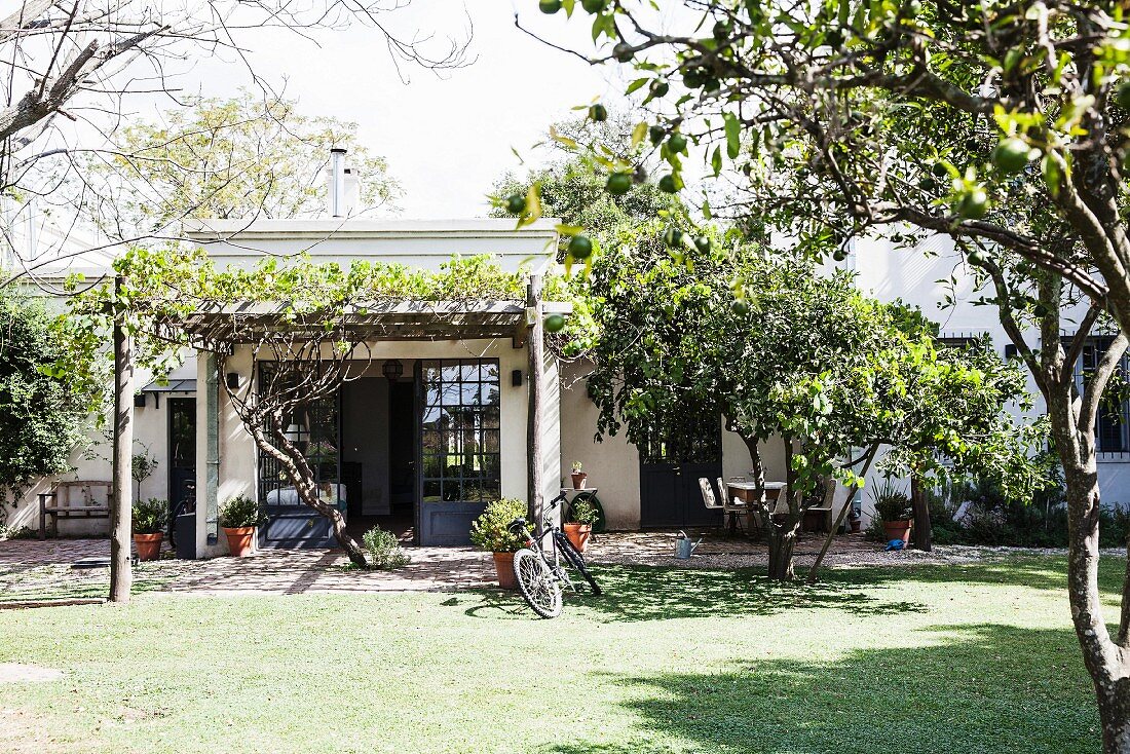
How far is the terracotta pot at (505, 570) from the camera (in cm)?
843.8
